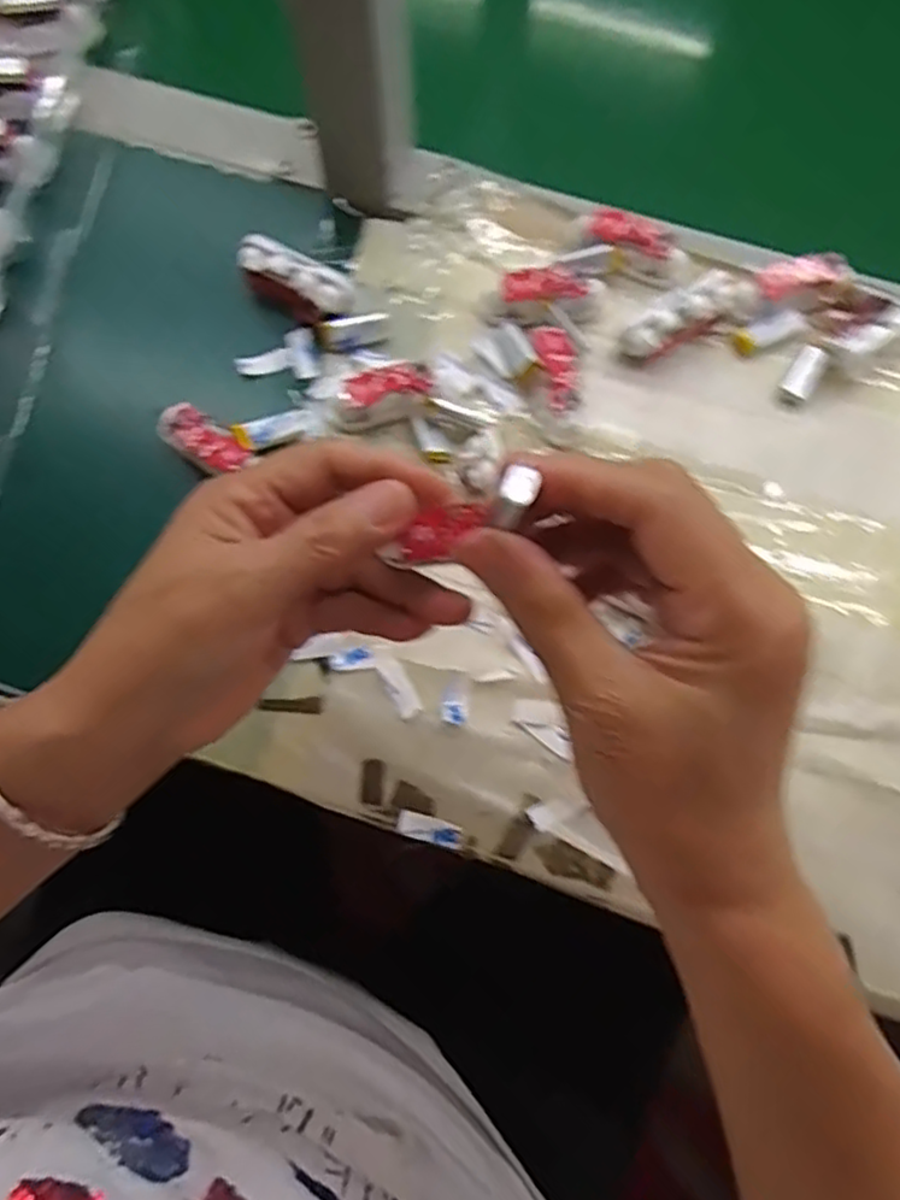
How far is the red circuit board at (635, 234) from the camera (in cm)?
39.9
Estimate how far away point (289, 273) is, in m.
0.39
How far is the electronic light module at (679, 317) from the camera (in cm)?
39.5
